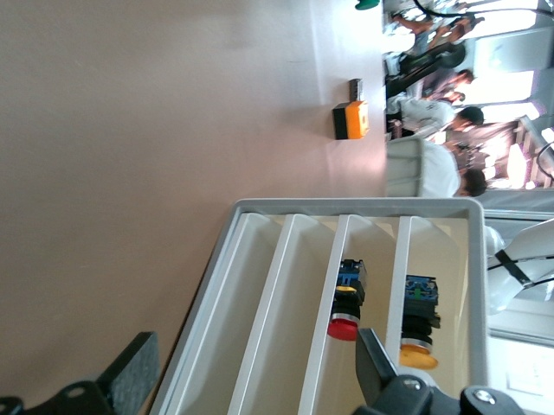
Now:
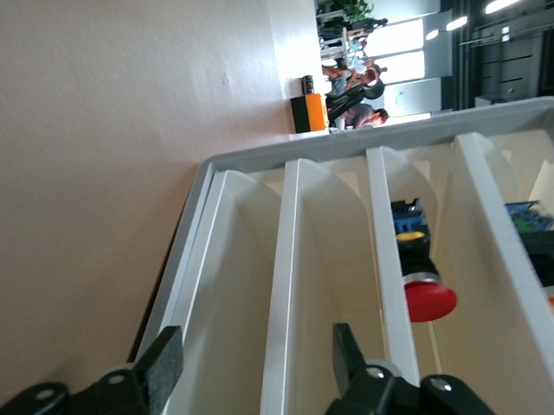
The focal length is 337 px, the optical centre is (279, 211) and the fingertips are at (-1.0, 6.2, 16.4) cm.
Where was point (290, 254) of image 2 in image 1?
[272, 287]
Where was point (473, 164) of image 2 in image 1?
[400, 243]
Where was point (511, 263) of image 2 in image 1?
[390, 320]
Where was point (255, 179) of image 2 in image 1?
[269, 219]
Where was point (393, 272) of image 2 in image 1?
[326, 311]
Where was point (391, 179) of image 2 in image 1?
[355, 236]
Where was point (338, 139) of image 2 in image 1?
[321, 204]
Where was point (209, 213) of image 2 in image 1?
[233, 243]
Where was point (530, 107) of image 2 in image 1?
[454, 205]
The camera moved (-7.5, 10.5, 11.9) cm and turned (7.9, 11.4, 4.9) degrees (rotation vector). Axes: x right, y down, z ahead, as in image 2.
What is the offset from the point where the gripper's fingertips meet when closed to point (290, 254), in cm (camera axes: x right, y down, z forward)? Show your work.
Match in image 1: (272, 287)
Lens distortion: small
With the camera's turn undone = (272, 287) rotated by (-7.9, -11.4, -4.9) degrees = (211, 344)
Parallax in y = 344 - 254 = 90 px
Pixels from centre = 344 - 211 = 133 px
Depth = (focal length * move down - pixels from centre * move ahead) / parallax = (337 * 10.5 - 133 * 11.9) / 90 = (3538.5 - 1582.7) / 90 = 1955.8 / 90 = 21.7 cm
Right of the camera = (x - centre x) * depth / focal length = (290 - 279) * 21.7 / 337 = 0.7 cm
Down from the camera = (y - centre y) * depth / focal length = (254 - 211) * 21.7 / 337 = 2.8 cm
From the fingertips = (right, down, depth) - fingertips = (0.7, 2.8, 21.7) - (-1.0, 6.2, 16.4) = (1.7, -3.4, 5.3) cm
If I closed now, would that point be between the fingertips? no
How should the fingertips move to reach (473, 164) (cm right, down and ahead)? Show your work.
Match in image 1: (400, 243)
Lens distortion: small
With the camera's turn undone = (400, 243) rotated by (-7.9, -11.4, -4.9) degrees = (334, 281)
Parallax in x = 334 - 473 = -139 px
Pixels from centre = 334 - 279 = 55 px
Depth = (focal length * move right - pixels from centre * move ahead) / parallax = (337 * (-7.5) - 55 * 11.9) / (-139) = (-2527.5 - 654.5) / (-139) = -3182 / (-139) = 22.9 cm
Right of the camera ~ 13.4 cm
Down from the camera ~ -3.2 cm
From the fingertips = (right, down, depth) - fingertips = (13.4, -3.2, 22.9) - (-1.0, 6.2, 16.4) = (14.4, -9.4, 6.5) cm
If I closed now, would that point be between the fingertips? no
